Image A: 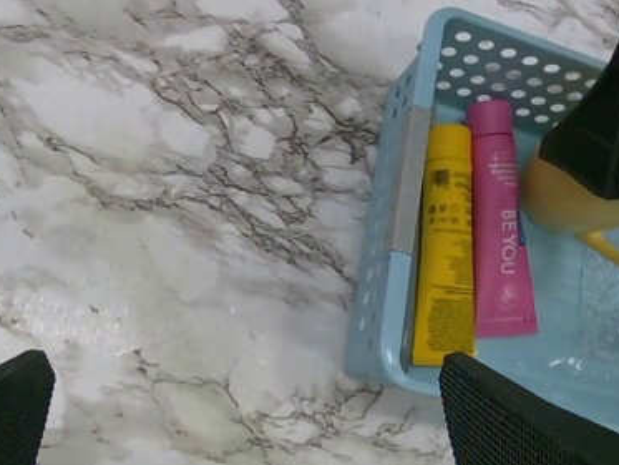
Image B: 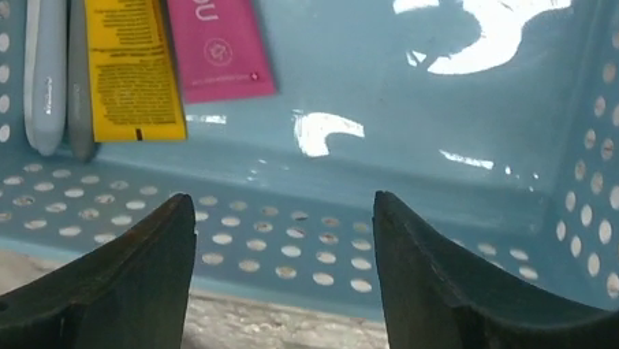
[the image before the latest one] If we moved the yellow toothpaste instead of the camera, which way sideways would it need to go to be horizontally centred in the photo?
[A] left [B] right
[A]
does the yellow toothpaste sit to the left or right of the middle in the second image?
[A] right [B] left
[B]
